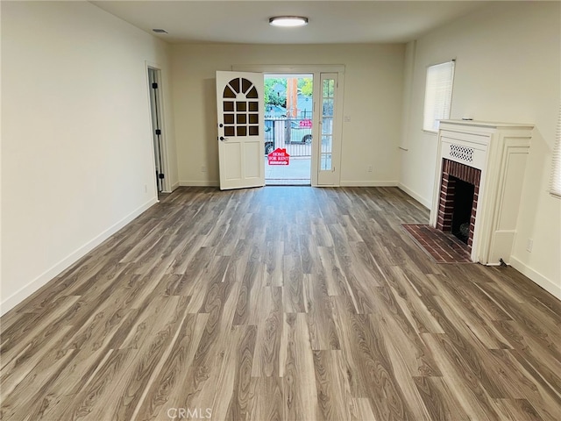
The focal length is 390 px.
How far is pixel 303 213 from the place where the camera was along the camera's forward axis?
17.9 ft

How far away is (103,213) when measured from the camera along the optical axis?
14.3 ft

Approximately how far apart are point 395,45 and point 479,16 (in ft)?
8.26

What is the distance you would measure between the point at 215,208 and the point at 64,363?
3.65 m

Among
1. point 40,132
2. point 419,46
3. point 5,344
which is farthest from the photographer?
point 419,46

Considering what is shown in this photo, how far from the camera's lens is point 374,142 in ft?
23.5

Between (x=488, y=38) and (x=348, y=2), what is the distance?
157cm

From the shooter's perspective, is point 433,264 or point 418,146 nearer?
point 433,264

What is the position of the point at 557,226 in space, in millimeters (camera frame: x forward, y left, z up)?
(3066, -2185, -128)

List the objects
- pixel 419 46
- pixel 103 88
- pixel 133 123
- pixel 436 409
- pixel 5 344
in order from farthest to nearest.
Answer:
pixel 419 46 > pixel 133 123 > pixel 103 88 > pixel 5 344 > pixel 436 409

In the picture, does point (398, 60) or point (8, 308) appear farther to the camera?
point (398, 60)

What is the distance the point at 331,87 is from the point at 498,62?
3.33 metres

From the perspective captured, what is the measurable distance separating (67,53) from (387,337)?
12.0 ft

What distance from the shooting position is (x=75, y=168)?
3.75m

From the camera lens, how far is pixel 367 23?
4.91 m

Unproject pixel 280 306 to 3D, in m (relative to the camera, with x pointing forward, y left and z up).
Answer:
(2.91, 0.00, -0.72)

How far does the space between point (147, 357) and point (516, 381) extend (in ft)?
6.82

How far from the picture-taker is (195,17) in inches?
179

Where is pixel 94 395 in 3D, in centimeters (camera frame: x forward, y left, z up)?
(200, 96, -95)

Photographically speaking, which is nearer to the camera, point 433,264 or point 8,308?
point 8,308

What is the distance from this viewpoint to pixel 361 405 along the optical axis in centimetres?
194

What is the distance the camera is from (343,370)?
2195mm

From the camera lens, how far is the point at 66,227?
3.58m
